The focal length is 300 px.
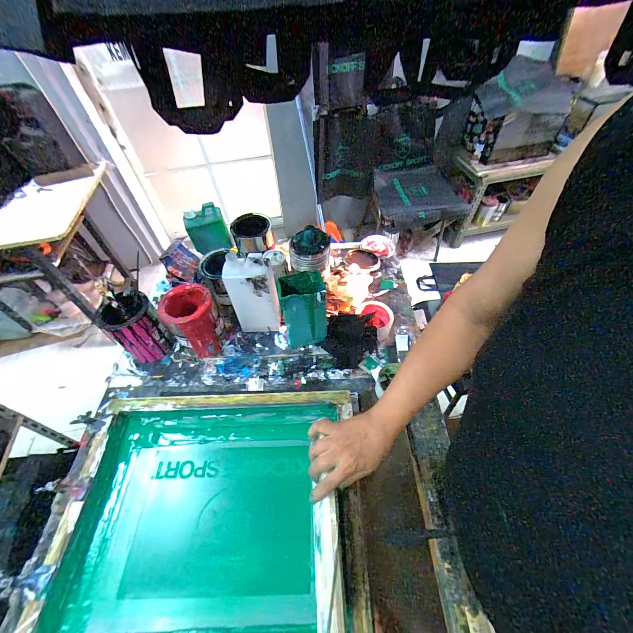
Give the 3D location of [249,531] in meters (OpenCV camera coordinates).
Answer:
(-0.117, 0.374, 0.516)

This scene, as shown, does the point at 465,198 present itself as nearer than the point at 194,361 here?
No

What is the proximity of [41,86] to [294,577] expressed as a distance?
201.8 centimetres

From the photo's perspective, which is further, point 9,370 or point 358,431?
point 9,370

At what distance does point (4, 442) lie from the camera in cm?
102.9

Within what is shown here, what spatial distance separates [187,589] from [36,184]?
71.97 inches

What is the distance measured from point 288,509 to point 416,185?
1903mm

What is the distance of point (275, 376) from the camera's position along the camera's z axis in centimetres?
68.9

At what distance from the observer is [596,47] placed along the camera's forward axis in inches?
65.07

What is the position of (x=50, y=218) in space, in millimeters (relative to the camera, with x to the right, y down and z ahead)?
(-1395, -512, 1554)

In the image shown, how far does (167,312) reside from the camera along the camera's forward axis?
2.000ft

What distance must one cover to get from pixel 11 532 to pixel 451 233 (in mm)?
2723

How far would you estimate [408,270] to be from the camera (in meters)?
2.142

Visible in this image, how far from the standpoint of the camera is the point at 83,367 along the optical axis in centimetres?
174.9

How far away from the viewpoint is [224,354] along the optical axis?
0.716 m

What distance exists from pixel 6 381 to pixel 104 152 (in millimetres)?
1356

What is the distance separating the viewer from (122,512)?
54.1 centimetres

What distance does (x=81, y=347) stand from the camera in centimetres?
181.5

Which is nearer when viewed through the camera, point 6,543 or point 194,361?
point 194,361

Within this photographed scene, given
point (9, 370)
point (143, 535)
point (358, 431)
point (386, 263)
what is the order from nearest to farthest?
point (358, 431) < point (143, 535) < point (386, 263) < point (9, 370)

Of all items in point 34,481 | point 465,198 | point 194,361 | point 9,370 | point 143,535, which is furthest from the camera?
point 465,198

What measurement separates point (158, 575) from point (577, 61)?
284.9cm

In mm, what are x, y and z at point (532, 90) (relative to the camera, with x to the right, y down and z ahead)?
(1270, -1323, 1739)
